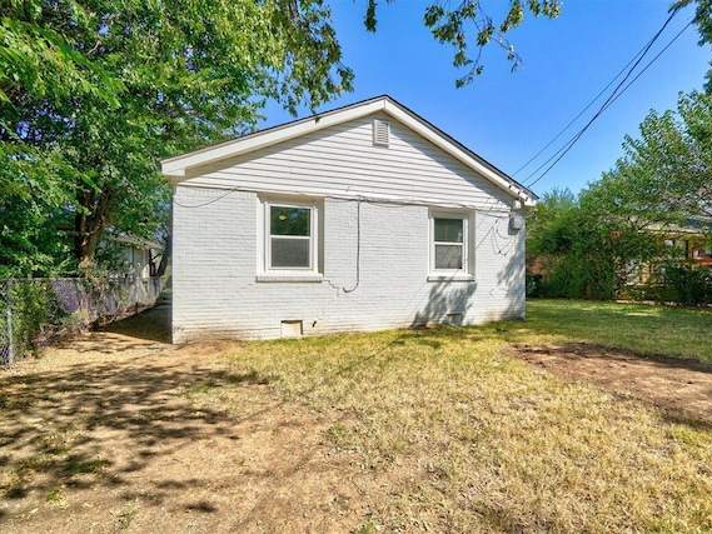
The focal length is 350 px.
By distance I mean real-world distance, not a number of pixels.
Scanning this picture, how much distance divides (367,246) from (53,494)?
5.92 m

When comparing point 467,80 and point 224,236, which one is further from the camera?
point 224,236

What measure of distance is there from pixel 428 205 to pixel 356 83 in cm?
334

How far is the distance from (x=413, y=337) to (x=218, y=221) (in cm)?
435

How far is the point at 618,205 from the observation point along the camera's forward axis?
1374cm

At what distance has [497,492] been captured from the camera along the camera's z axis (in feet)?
7.08

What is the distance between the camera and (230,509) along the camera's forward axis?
2099 mm

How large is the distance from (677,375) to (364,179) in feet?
19.8

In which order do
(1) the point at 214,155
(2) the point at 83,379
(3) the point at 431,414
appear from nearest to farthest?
(3) the point at 431,414
(2) the point at 83,379
(1) the point at 214,155

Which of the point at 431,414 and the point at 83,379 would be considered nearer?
the point at 431,414

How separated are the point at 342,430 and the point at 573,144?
11302mm

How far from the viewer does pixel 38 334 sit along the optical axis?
6.11 metres

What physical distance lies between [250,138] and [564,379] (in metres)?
6.47

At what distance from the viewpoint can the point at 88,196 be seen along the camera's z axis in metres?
8.97

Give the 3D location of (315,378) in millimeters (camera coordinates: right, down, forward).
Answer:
(-513, 1448, 4530)

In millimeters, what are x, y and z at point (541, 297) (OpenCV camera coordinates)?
(8901, 1435, 16300)

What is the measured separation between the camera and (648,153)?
1213 cm

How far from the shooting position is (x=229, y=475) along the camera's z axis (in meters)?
2.44

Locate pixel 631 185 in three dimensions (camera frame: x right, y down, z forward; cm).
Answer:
(1044, -308, 1275)

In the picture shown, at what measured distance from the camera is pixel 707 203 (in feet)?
36.0

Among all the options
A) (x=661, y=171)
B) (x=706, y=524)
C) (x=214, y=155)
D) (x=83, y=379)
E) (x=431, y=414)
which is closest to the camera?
(x=706, y=524)

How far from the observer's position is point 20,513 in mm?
2120

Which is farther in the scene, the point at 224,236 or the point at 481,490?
the point at 224,236
